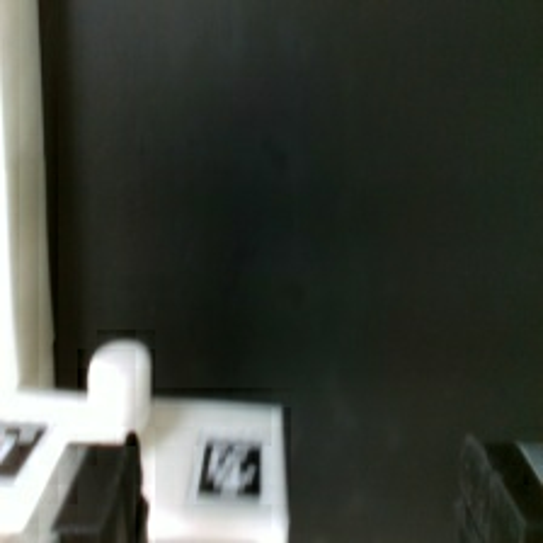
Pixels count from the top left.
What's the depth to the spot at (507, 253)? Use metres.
0.199
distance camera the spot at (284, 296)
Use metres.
0.198
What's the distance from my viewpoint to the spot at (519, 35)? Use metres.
0.185
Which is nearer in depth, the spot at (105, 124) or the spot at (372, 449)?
spot at (105, 124)
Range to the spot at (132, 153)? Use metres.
0.185
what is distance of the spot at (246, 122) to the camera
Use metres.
0.185
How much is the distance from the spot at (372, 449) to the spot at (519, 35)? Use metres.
0.139
